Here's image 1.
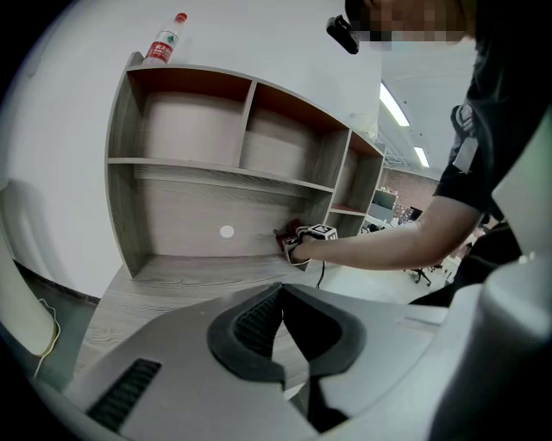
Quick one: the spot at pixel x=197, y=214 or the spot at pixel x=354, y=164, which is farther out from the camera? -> spot at pixel x=354, y=164
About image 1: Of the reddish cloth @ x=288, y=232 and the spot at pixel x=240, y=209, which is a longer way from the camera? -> reddish cloth @ x=288, y=232
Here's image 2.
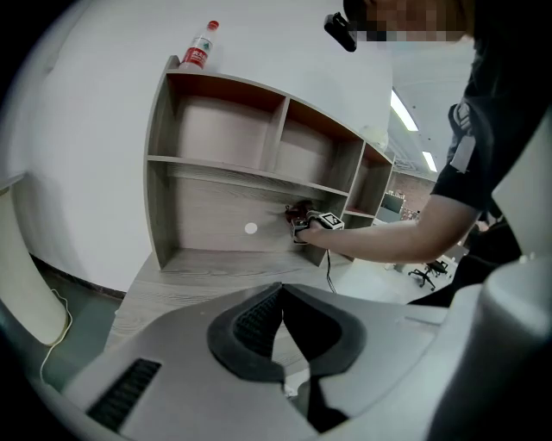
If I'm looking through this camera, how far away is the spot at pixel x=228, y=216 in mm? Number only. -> 471
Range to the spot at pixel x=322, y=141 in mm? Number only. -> 467
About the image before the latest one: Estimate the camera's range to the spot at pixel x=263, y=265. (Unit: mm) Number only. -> 503
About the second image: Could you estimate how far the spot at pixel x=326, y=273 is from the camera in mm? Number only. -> 537
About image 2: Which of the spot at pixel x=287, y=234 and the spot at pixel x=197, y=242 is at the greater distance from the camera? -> spot at pixel x=287, y=234
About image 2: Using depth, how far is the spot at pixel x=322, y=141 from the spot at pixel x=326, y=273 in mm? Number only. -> 564
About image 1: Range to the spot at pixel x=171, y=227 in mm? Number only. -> 372
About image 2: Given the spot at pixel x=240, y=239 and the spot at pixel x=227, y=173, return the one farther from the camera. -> spot at pixel x=240, y=239
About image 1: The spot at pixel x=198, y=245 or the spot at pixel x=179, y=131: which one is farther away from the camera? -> spot at pixel x=198, y=245
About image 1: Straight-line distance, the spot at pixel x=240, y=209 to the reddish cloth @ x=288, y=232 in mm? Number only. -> 212
